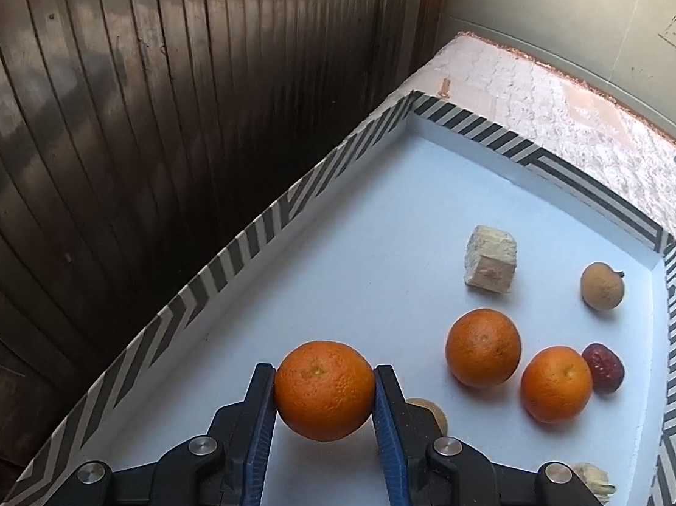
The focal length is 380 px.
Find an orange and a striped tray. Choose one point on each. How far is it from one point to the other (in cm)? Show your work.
Orange: at (325, 383), depth ≈ 10.3 cm
Striped tray: at (64, 449), depth ≈ 10.0 cm
Difference across the image ≈ 9.6 cm
Depth difference = 10.3 - 10.0 = 0.3 cm
Total distance = sqrt(difference across the image^2 + depth difference^2) = sqrt(9.6^2 + 0.3^2) = 9.6 cm
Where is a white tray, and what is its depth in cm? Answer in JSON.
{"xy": [355, 257], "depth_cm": 18.7}
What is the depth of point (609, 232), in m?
0.20
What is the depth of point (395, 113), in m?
0.22
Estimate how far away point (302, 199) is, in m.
0.17
